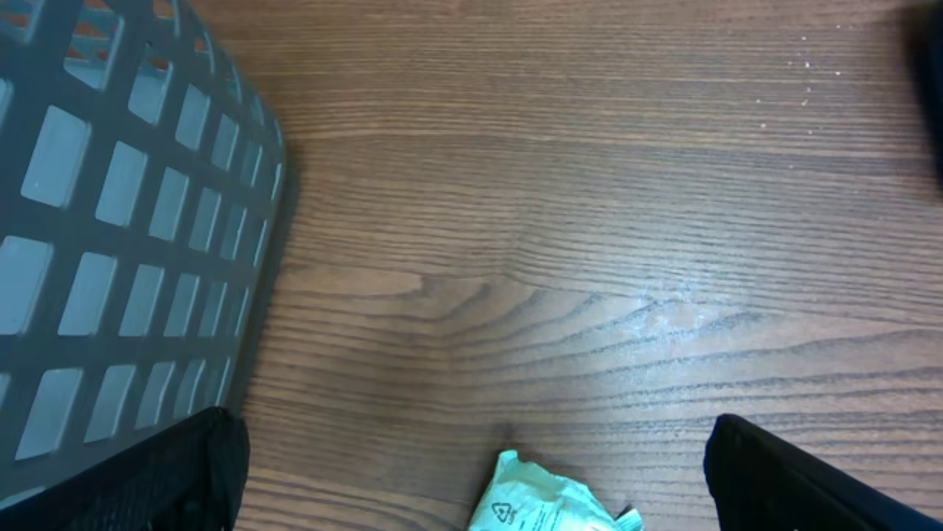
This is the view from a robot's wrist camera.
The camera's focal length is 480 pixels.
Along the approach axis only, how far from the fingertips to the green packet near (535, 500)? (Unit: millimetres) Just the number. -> 88
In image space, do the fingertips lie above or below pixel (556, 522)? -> above
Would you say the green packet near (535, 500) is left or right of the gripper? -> right
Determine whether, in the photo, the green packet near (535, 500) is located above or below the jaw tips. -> below
